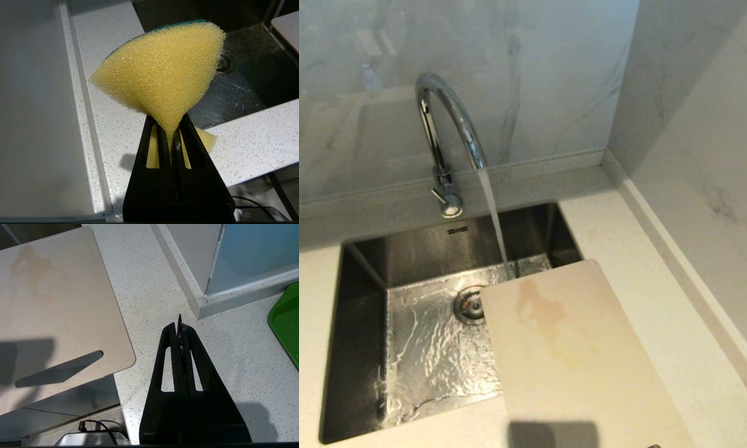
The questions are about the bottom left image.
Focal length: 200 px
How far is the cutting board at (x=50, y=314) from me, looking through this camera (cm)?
38.7 cm
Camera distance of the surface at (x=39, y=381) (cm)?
33.4 cm
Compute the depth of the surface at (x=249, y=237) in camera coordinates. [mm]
259 mm
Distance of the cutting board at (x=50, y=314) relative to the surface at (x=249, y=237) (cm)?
35.7 cm
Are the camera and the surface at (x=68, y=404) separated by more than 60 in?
no
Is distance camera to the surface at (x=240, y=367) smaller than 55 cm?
yes
